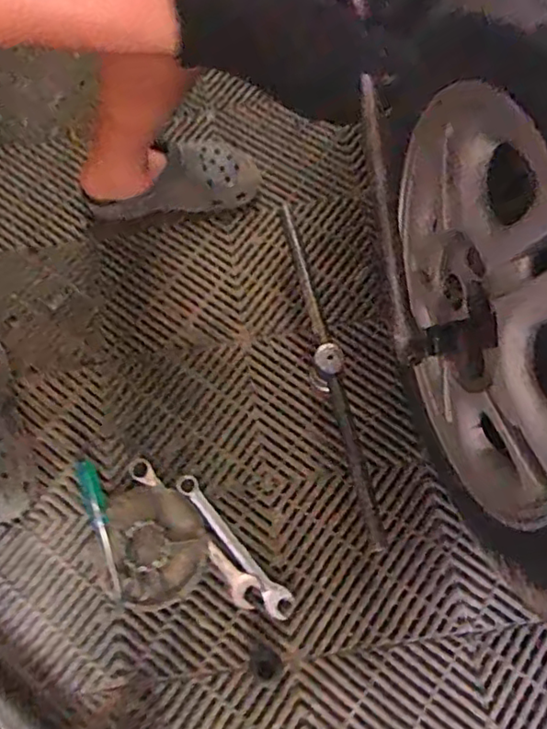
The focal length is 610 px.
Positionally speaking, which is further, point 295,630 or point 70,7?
point 295,630

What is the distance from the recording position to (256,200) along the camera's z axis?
91.2 centimetres

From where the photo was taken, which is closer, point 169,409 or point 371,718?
point 371,718

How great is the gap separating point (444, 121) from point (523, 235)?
0.520ft

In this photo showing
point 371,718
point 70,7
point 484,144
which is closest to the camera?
point 70,7

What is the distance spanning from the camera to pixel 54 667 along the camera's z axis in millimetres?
703

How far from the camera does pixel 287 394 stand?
81.7 cm

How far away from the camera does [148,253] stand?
0.90 m

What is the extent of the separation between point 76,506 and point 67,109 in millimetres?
631

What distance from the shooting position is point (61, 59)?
97.7 centimetres

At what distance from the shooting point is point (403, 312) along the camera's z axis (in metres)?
0.49

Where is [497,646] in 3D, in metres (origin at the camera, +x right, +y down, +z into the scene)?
(0.249, 0.314, 0.703)

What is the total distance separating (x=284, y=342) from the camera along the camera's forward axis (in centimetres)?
84.3

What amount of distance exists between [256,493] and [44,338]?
370mm

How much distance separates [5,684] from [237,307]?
0.54 meters

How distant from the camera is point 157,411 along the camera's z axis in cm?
81.0

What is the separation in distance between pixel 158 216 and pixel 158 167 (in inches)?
3.15

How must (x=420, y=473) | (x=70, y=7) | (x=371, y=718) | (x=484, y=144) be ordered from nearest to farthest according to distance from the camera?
(x=70, y=7), (x=484, y=144), (x=371, y=718), (x=420, y=473)

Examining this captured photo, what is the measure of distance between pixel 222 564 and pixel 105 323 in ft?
1.20

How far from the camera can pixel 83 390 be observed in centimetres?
82.9

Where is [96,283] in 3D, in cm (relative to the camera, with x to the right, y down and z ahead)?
(-26.0, -11.9, 88.7)

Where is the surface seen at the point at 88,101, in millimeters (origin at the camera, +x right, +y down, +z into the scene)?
(-301, -428, 973)

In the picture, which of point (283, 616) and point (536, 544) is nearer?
point (536, 544)
